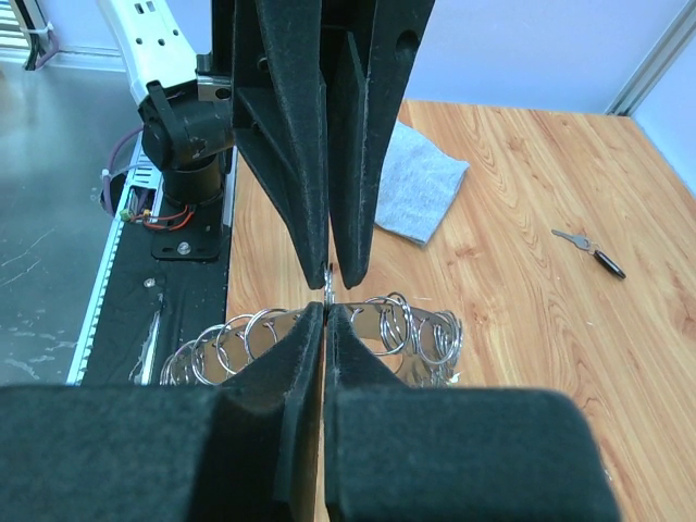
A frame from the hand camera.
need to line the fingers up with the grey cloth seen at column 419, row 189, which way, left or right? right
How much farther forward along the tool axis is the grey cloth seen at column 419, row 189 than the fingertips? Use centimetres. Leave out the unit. 34.1
